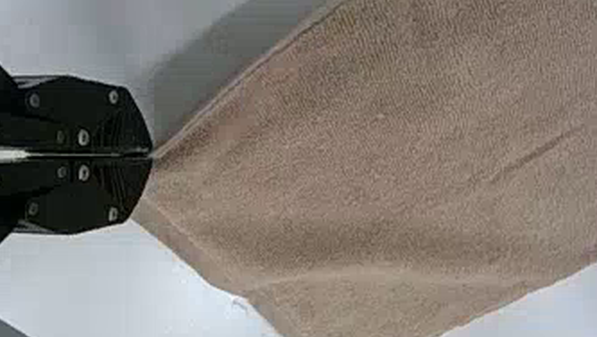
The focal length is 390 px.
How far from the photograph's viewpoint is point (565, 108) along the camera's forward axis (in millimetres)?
263

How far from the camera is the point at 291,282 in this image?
0.29 metres

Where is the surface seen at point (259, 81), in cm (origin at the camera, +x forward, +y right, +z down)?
(21.1, -2.2, -4.8)

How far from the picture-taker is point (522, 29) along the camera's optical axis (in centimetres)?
22.9

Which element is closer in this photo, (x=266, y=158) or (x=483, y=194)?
(x=266, y=158)

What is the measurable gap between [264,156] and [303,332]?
0.17 meters

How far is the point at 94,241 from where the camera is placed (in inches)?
9.67

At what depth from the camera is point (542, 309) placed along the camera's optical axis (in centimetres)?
39.4

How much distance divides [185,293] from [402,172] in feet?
0.58

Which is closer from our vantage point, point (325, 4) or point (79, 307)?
point (325, 4)

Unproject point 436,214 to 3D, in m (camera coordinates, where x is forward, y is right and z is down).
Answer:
(0.288, 0.100, 0.033)

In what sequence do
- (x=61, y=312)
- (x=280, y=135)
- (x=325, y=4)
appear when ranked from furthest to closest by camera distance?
(x=61, y=312) > (x=280, y=135) > (x=325, y=4)

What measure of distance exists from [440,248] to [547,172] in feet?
0.31

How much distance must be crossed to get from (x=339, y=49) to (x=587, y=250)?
0.29 metres

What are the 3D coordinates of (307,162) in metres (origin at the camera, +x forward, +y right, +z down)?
(0.245, 0.005, -0.004)

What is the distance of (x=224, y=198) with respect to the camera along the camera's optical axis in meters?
0.24

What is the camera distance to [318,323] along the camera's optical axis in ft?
1.06

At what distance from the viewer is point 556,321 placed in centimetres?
41.1

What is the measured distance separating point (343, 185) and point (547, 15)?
15.6 centimetres

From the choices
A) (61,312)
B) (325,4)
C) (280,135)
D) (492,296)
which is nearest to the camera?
(325,4)

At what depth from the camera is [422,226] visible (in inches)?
11.42

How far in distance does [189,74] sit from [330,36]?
0.08m

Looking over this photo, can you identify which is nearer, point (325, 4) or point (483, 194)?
point (325, 4)
